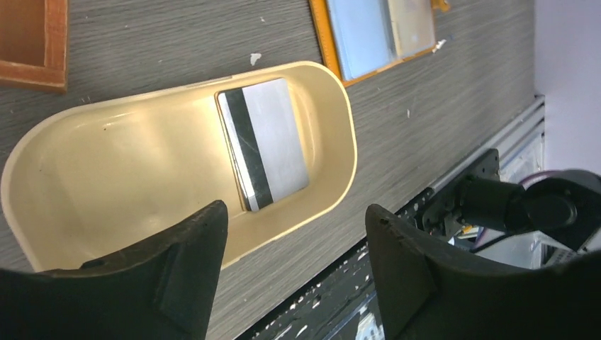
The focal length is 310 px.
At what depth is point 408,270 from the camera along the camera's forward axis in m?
0.088

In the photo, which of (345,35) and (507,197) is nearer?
(345,35)

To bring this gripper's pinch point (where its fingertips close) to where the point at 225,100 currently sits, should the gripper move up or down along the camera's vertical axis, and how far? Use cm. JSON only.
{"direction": "up", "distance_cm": 6.4}

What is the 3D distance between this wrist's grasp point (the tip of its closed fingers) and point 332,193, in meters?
0.086

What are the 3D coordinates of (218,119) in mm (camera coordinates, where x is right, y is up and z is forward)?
(-53, 34, 199)

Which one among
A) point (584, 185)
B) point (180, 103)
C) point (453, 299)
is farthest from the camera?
point (584, 185)

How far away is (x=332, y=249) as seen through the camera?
0.287 metres

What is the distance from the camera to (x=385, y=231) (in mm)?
111

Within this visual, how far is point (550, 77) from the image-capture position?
0.530 metres

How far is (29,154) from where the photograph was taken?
139 mm

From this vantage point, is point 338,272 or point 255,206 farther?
point 338,272

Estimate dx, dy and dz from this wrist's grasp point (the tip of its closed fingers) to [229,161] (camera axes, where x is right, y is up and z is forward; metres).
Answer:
(-0.046, 0.025, 0.058)

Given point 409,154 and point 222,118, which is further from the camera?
point 409,154

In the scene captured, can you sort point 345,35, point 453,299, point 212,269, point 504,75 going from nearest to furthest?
1. point 453,299
2. point 212,269
3. point 345,35
4. point 504,75

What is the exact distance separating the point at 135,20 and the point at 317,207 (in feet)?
0.521

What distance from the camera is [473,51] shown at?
15.18 inches

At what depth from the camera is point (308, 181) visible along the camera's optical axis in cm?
24.7

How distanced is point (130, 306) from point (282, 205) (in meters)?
0.170

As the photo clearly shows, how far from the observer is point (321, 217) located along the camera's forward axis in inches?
10.72

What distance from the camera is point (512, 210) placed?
0.340 meters

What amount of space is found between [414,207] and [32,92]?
347mm

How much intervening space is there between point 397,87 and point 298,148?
5.47 inches

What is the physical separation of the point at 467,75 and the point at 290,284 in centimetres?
33.5

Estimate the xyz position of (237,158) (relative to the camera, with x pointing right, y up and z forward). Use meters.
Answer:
(-0.042, 0.009, 0.209)

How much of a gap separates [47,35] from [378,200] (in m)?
0.279

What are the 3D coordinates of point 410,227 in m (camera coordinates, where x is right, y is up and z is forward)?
(0.039, -0.020, 0.107)

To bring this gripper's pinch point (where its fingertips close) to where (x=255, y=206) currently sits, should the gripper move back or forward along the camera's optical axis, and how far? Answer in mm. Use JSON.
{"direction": "forward", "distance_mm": 72}
